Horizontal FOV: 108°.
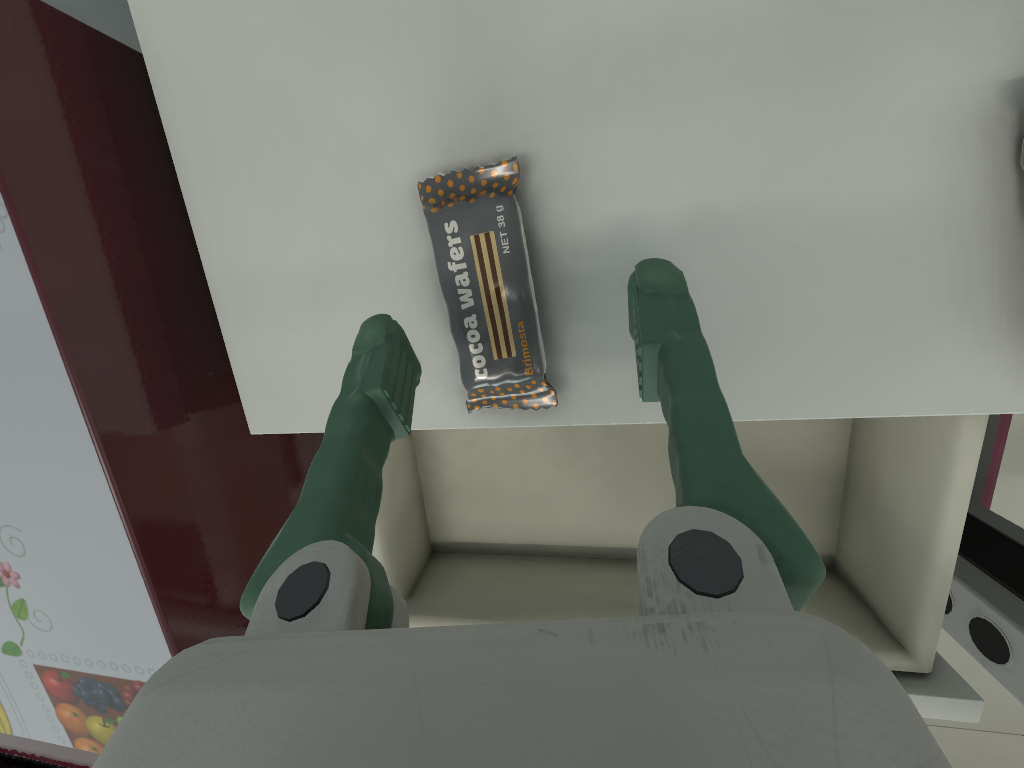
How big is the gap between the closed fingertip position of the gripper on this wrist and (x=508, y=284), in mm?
36

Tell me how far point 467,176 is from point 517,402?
0.106 m

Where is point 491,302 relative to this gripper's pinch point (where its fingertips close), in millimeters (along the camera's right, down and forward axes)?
(-10, -15, 32)

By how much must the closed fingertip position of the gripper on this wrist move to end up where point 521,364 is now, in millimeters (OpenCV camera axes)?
(3, 12, 37)

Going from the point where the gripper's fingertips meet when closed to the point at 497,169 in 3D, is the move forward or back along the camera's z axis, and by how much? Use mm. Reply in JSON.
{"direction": "forward", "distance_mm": 27}

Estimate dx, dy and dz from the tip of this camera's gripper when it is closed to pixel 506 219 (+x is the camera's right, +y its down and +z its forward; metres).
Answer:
(-0.003, -0.048, 0.023)

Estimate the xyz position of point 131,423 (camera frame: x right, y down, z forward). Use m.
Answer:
(-0.215, 0.022, 0.212)

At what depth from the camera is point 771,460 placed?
0.312m

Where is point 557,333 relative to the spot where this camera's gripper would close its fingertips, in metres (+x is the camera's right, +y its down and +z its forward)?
(0.022, -0.005, 0.057)

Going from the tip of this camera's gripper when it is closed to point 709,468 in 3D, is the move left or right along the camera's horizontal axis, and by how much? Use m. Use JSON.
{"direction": "right", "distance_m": 0.033}

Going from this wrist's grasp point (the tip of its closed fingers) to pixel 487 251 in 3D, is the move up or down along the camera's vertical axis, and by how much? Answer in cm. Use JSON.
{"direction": "up", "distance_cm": 3.6}

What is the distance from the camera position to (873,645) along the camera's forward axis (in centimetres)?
25.8

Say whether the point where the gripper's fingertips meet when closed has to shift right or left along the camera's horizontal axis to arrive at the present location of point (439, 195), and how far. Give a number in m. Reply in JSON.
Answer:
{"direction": "left", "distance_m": 0.034}

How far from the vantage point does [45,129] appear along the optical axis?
7.07 inches

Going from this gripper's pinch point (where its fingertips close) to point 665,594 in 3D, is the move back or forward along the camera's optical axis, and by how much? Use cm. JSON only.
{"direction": "back", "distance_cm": 8.4}

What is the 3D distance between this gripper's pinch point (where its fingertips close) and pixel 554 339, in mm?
62

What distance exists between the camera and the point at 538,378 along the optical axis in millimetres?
175

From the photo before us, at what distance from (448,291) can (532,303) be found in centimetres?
3.8

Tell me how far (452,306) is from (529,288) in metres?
0.036

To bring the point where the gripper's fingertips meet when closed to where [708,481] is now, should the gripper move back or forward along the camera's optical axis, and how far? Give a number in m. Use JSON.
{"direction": "back", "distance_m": 0.071}
